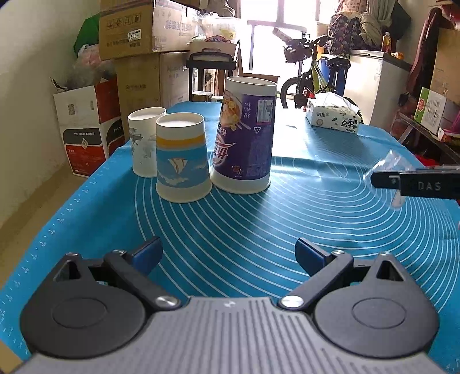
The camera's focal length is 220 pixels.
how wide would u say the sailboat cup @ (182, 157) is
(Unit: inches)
My estimate is 2.1 in.
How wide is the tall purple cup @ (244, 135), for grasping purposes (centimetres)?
I'd put it at 6.2 cm.
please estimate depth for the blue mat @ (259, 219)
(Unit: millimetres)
Its depth is about 215 mm.
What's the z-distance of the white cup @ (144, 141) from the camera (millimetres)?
That's 239 mm.
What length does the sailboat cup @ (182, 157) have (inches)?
around 3.9 in
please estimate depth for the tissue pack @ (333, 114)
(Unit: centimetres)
Roughly 44.3 cm.
